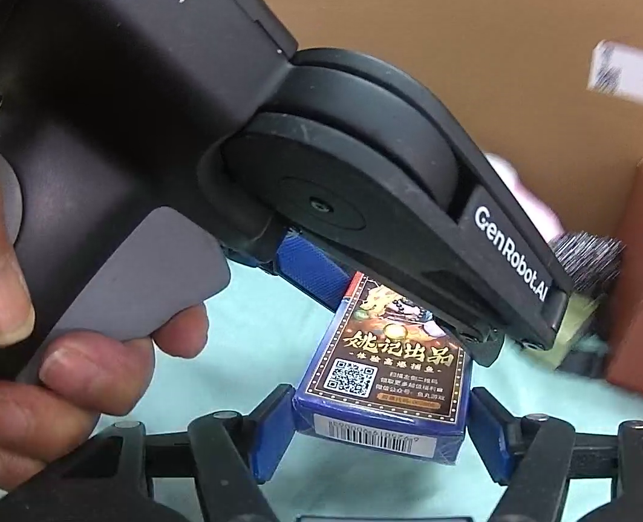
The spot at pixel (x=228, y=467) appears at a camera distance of 7.4 cm.
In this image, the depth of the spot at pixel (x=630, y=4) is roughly 27.0 cm.
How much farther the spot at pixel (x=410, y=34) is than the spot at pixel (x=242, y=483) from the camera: 32.9 cm.
